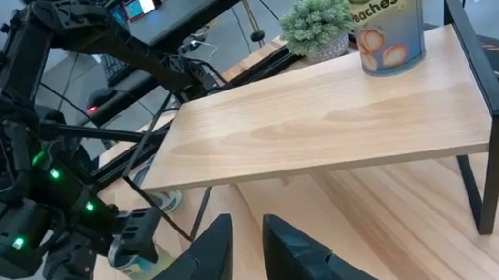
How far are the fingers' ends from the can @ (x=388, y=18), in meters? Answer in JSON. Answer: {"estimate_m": 0.311}
